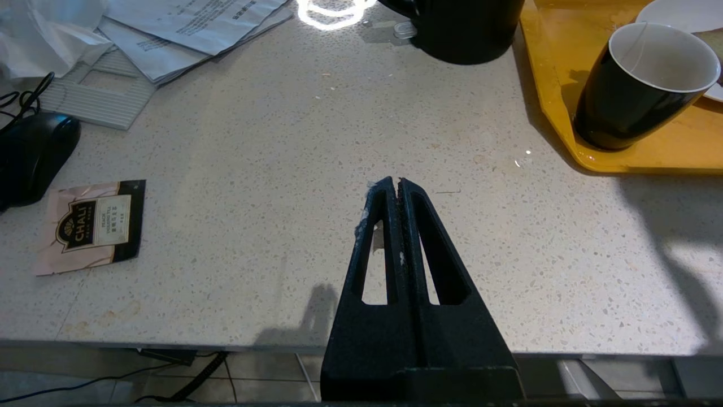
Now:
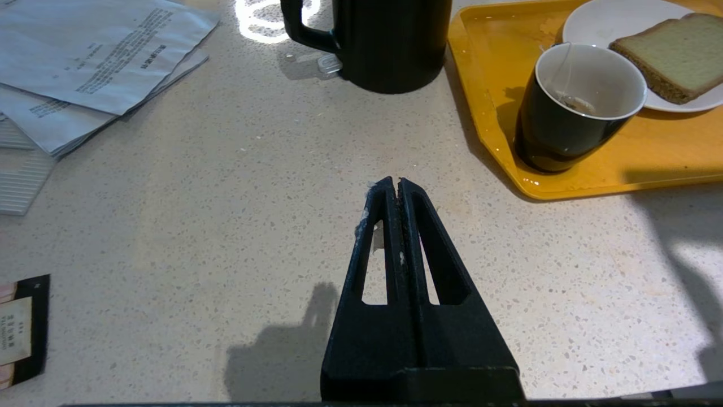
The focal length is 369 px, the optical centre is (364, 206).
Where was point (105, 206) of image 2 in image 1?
[195, 131]
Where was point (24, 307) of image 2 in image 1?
[124, 202]
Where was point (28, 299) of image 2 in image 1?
[128, 197]
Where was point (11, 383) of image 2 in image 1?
[111, 261]
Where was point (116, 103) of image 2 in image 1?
[210, 45]
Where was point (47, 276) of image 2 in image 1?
[144, 181]
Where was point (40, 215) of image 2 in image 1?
[139, 131]
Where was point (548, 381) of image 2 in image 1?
[584, 330]
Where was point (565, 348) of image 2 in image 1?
[603, 305]
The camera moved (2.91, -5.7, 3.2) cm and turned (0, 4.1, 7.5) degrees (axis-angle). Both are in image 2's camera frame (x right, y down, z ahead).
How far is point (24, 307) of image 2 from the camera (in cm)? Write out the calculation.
Match in image 1: (124, 202)
Lens distortion: small
Corrected for the turn = (124, 202) rotated by (0, -4.1, -7.5) degrees = (86, 237)
Shift in y = 237 − 307 = -70 px
Pixels from centre = 237 − 206 = 31 px
Depth = (focal length × move down − pixels from centre × move ahead) / shift = (369 × (-5.7) − 31 × 3.2) / (-70) = (-2103.3 − 99.2) / (-70) = -2202.5 / (-70) = 31.5 cm
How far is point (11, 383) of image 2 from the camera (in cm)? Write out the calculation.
Match in image 1: (111, 261)
Lens distortion: small
Corrected for the turn = (111, 261) rotated by (0, -4.1, -7.5) degrees = (80, 300)
Shift in y = 300 − 383 = -83 px
Pixels from centre = 300 − 206 = 94 px
Depth = (focal length × move down − pixels from centre × move ahead) / shift = (369 × (-5.7) − 94 × 3.2) / (-83) = (-2103.3 − 300.8) / (-83) = -2404.1 / (-83) = 29.0 cm
